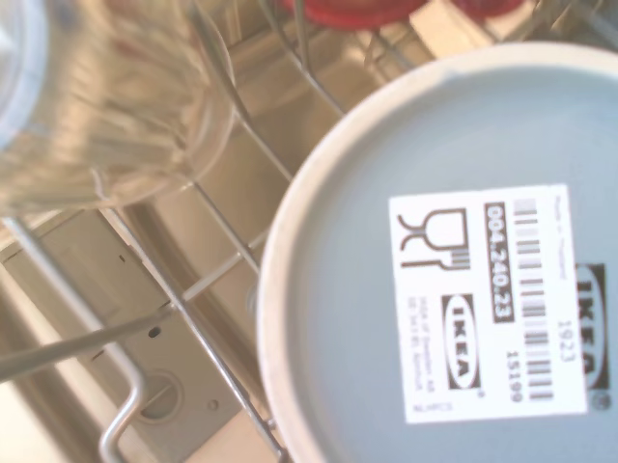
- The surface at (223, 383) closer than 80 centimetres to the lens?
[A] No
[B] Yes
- [B]
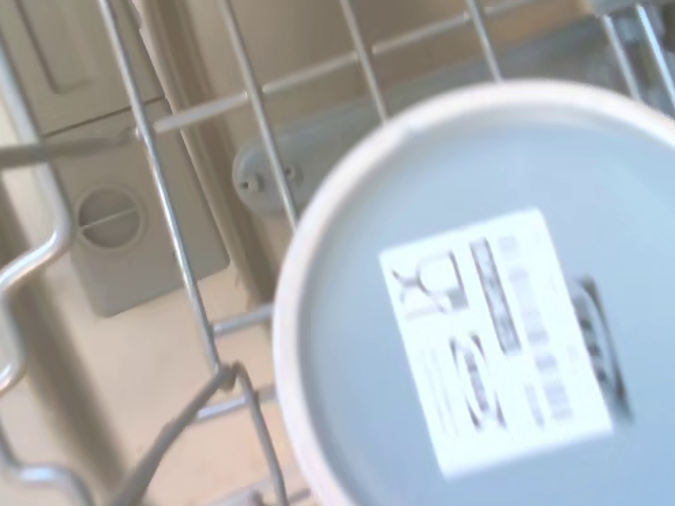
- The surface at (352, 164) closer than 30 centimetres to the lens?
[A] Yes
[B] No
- [A]
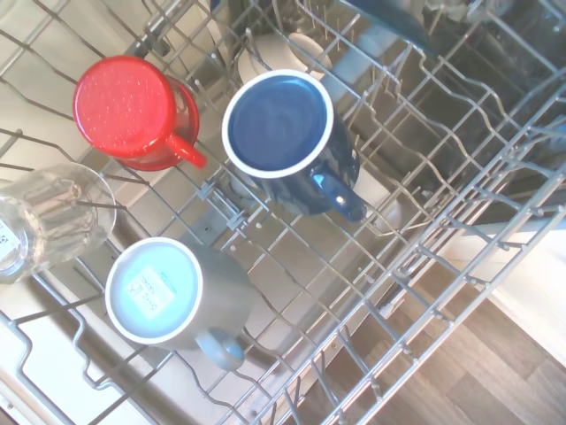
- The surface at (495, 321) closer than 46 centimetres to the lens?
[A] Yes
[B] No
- [B]
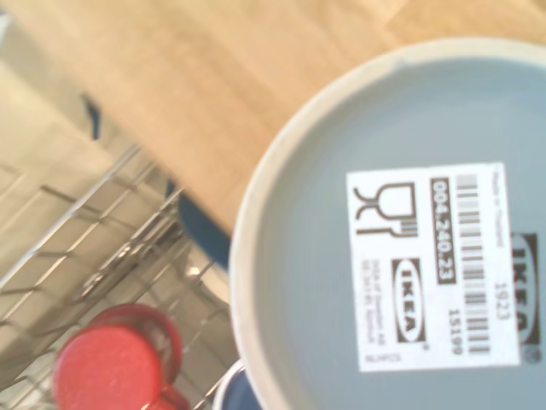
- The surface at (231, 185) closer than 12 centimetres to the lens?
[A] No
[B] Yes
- [A]
